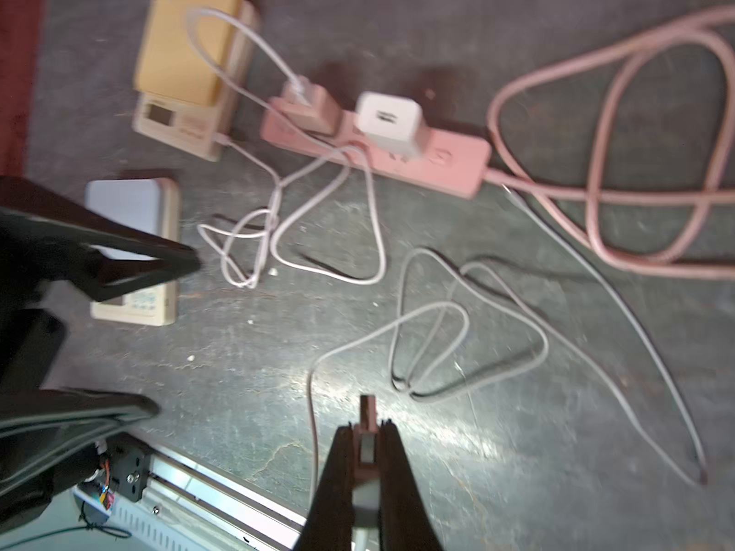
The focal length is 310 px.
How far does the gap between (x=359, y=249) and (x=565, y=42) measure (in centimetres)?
24.9

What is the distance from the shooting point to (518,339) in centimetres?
28.1

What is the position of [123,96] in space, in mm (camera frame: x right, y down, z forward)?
(-353, -241, 428)

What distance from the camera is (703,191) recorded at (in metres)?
0.241

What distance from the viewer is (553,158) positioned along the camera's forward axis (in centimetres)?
27.4

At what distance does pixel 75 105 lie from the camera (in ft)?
1.506

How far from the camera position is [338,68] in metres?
0.333

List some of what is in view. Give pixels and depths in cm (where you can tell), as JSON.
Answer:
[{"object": "thin white lead", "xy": [294, 85]}, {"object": "pink adapter", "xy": [311, 111], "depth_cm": 26.2}, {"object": "white charger block", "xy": [392, 122], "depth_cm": 22.7}, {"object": "loose grey cable", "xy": [456, 345]}, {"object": "small USB plug", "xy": [367, 409], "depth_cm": 9.6}, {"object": "tan-topped scale", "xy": [184, 57], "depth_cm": 35.1}]

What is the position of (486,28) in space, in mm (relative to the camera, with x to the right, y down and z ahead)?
(111, -216, 290)

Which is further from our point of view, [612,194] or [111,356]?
[111,356]

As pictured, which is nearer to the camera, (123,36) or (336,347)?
(336,347)

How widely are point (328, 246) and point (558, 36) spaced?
0.902 ft

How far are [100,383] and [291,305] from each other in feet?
1.097

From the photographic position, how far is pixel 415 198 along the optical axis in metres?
0.309

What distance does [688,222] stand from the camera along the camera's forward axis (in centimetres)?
24.6

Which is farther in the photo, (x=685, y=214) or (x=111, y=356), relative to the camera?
(x=111, y=356)

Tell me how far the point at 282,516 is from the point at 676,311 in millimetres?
418

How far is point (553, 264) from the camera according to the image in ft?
0.899
